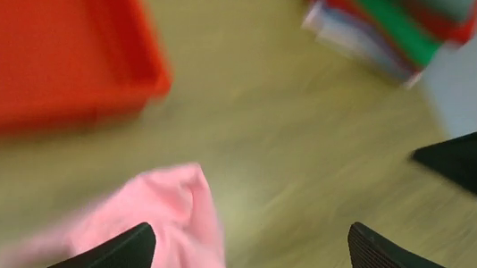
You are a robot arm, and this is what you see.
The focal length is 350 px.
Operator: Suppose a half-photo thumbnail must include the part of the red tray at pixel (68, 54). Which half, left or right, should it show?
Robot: left
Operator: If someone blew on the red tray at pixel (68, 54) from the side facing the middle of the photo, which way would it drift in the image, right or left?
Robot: left
